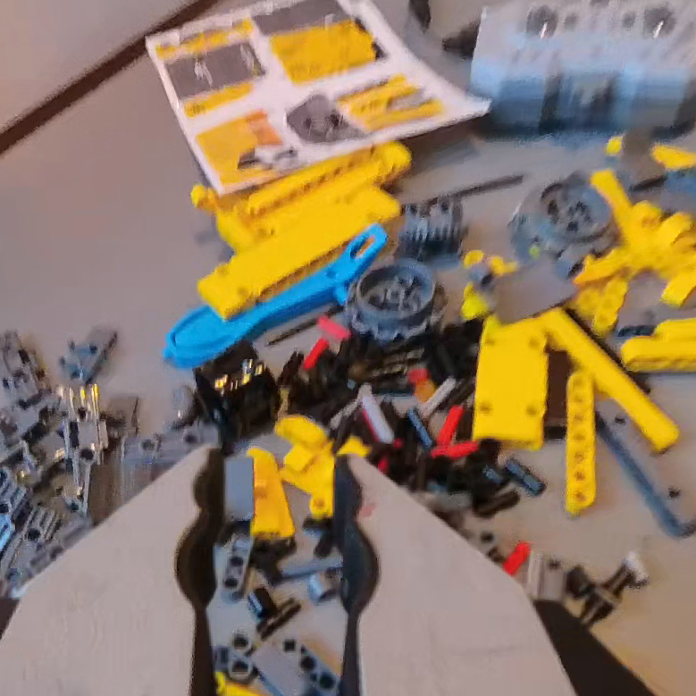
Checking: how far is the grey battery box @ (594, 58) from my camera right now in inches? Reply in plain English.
The distance from the camera to the grey battery box @ (594, 58) is 14.3 in.
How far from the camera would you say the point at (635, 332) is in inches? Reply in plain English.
The camera's distance to the point at (635, 332) comes out to 11.5 in.
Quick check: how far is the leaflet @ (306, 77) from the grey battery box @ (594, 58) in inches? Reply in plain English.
The real-world distance between the leaflet @ (306, 77) and the grey battery box @ (594, 58) is approximately 5.9 in.
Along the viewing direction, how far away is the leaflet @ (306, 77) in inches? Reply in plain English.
The depth at the leaflet @ (306, 77) is 17.1 in.
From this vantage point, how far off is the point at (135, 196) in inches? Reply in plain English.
The camera sees the point at (135, 196) at a depth of 14.8 in.
